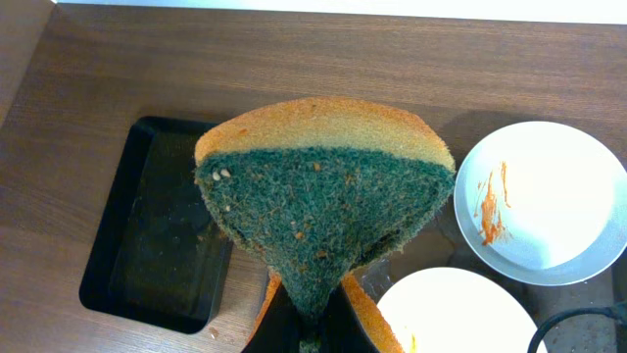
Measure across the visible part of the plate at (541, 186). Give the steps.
Physical size ≈ 18.8 cm
Opposite edges: (540, 122), (540, 284)
Size in pixels = 284 - 122 = 162 px
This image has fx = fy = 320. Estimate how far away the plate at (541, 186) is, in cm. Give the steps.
Depth = focal length · physical size / size in pixels = 320 · 18.8 / 162 = 37.1 cm
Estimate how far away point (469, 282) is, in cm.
37.7
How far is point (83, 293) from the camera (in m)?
0.410
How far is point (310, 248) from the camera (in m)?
0.071
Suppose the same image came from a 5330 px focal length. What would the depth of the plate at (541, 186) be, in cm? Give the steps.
Depth = focal length · physical size / size in pixels = 5330 · 18.8 / 162 = 618.5 cm
